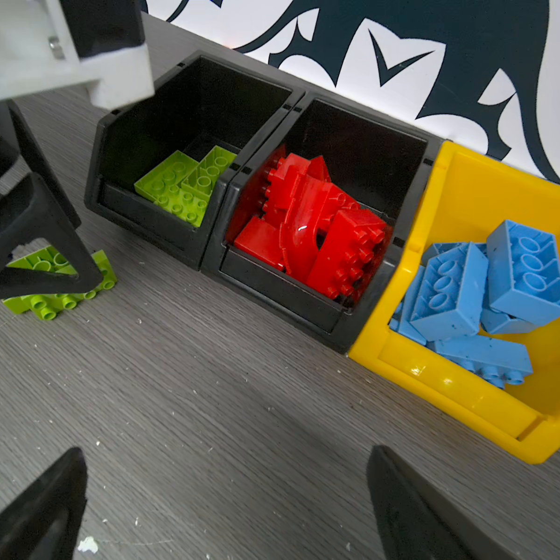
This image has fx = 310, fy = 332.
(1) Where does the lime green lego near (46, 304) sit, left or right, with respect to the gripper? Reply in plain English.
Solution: To bring the tool in line with the lime green lego near (46, 304), nudge it left.
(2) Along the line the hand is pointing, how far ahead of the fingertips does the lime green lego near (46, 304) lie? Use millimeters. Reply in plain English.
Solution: Ignoring sideways offset, the lime green lego near (46, 304) is ahead of the fingertips along the approach axis by 142 mm.
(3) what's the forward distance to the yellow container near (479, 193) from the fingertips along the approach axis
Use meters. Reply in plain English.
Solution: The along-axis distance from the fingertips to the yellow container near (479, 193) works out to 0.196 m.
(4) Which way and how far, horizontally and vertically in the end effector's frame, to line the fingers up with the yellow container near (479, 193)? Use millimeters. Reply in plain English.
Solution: The alignment correction needed for the yellow container near (479, 193) in the gripper's own frame is 194 mm to the right and 34 mm up.
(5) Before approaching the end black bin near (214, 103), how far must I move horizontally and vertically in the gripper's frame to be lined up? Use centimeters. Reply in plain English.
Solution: To line the gripper up with the end black bin near (214, 103) in its own frame, it should move 2.7 cm to the left and 9.7 cm up.
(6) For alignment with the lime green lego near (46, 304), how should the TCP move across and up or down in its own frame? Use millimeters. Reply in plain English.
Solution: The in-plane displacement from the gripper axis to the lime green lego near (46, 304) amounts to 145 mm to the left and 32 mm down.
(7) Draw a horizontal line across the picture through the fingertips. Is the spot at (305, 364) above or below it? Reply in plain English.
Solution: In the picture, the spot at (305, 364) is above the fingertips.
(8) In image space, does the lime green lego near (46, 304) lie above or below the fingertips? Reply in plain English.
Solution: In the frame, the lime green lego near (46, 304) is above the fingertips.
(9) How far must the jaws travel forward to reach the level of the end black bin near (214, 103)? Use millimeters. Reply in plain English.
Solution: In the gripper's forward direction, the gap from the tips to the end black bin near (214, 103) measures 321 mm.
